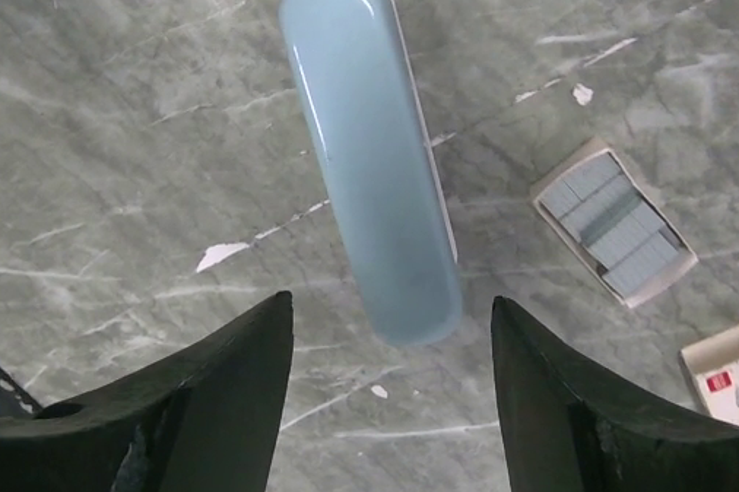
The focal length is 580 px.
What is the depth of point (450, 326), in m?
0.167
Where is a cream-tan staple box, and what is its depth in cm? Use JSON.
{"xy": [735, 367], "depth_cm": 21.5}
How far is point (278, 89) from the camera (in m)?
0.185
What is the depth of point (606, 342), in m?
0.230
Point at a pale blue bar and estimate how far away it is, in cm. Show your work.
Pixel: (348, 57)
Opposite edges: (321, 171), (428, 143)
Size in the image = sqrt((428 - 321)^2 + (171 - 143)^2) = 111 px
Actual size ≈ 2.9 cm
Distance = focal length * actual size / size in the image = 580 * 2.9 / 111 = 15.2 cm
